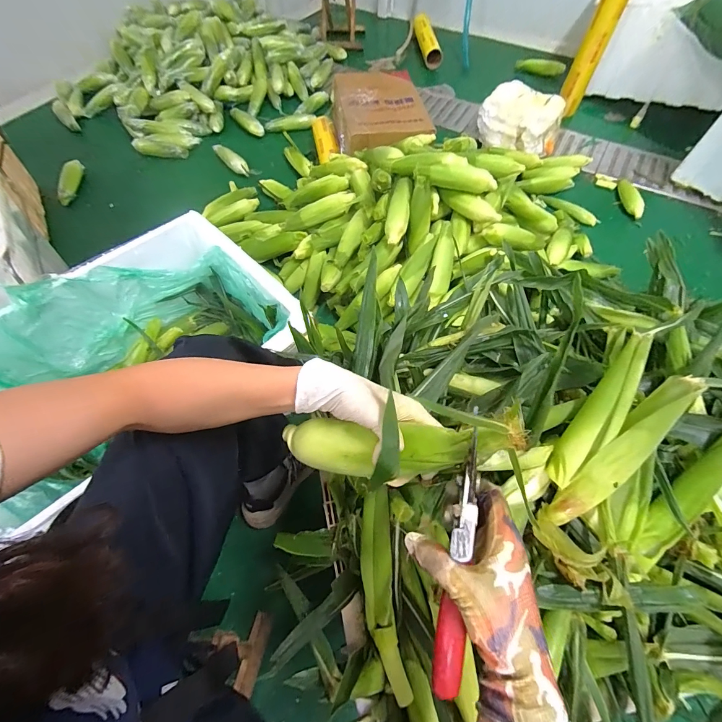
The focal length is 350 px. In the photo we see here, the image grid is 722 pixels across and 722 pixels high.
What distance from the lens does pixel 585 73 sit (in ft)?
4.676

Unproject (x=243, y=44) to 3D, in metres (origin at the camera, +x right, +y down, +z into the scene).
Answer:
(-0.520, -1.395, 1.533)

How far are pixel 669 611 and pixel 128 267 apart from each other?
1.031 meters

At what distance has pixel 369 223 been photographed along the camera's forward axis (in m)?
0.956

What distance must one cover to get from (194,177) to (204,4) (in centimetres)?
84.2

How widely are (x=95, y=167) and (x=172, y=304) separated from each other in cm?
92.9

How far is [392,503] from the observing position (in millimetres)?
422

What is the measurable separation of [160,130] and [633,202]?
5.977 ft

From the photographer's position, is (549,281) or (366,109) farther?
(366,109)

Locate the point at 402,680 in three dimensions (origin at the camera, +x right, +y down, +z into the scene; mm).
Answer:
(44, 334, 364)

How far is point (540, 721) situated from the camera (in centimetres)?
21.8

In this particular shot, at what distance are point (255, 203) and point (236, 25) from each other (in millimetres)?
1010

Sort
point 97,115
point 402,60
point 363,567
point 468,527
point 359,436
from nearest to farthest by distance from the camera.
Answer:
point 468,527 < point 359,436 < point 363,567 < point 97,115 < point 402,60

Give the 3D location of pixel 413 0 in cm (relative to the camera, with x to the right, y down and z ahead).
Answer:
(30.8, -209.6, 202.3)

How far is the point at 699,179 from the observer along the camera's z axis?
127.5 centimetres

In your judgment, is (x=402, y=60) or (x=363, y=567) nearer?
(x=363, y=567)

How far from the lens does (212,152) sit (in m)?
1.426

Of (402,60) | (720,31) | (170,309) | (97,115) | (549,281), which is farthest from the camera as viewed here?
(402,60)

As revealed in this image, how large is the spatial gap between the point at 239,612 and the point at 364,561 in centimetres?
45.5

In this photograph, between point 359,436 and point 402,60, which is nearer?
point 359,436

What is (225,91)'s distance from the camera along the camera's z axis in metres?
1.475

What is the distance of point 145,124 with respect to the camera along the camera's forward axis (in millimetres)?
1360

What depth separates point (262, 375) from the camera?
351 millimetres
